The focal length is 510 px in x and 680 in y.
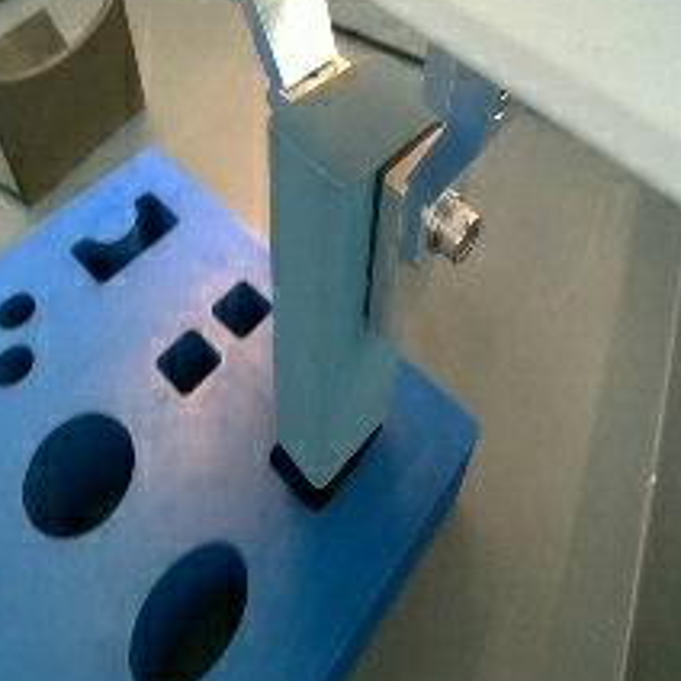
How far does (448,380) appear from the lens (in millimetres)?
286

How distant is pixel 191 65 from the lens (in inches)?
17.68

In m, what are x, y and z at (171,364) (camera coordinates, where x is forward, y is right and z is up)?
(0.231, -0.079, -0.008)

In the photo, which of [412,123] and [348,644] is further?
[348,644]

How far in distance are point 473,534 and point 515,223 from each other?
0.601 ft

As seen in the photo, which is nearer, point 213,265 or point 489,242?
point 213,265

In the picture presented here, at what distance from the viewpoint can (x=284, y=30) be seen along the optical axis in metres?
0.121

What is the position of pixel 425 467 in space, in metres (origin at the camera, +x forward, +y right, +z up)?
(0.202, 0.034, -0.038)

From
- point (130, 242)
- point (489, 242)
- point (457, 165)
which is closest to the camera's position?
point (457, 165)

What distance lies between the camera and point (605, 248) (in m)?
0.345

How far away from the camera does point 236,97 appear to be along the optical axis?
0.423 metres

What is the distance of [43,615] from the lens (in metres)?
0.166

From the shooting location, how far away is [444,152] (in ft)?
0.350

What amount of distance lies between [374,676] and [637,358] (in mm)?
209

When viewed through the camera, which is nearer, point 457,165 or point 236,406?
point 457,165

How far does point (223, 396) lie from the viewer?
0.215 m

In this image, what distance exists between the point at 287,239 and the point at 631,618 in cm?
20.5

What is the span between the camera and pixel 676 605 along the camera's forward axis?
205mm

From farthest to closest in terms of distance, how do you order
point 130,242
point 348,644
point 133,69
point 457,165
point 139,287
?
1. point 133,69
2. point 130,242
3. point 139,287
4. point 348,644
5. point 457,165

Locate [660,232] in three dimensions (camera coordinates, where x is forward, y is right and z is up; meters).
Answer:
(0.357, 0.222, 0.056)

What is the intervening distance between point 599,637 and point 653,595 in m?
0.027

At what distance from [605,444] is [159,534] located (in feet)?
0.739

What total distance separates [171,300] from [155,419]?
0.170ft
